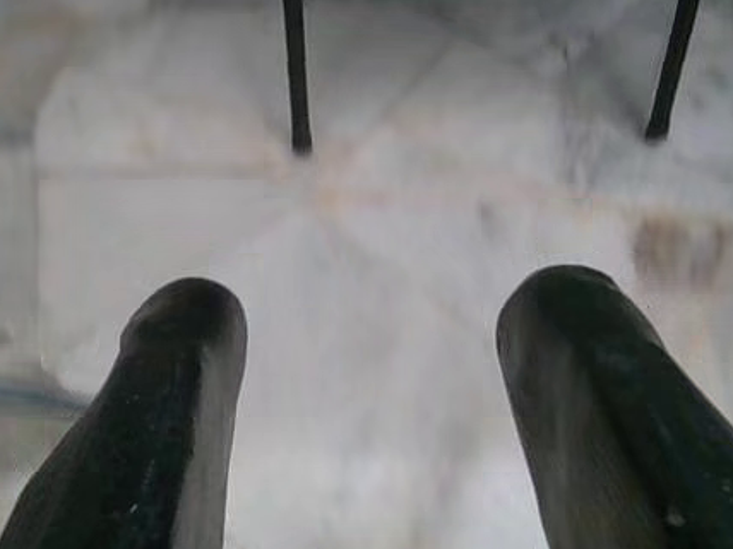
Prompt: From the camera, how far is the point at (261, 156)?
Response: 80.4 cm

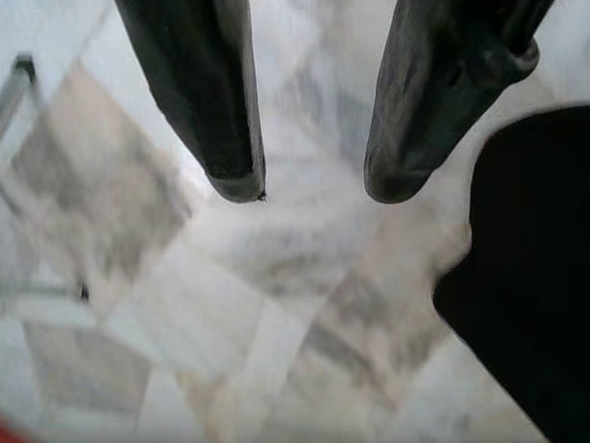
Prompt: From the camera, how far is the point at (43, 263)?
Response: 78.3 cm

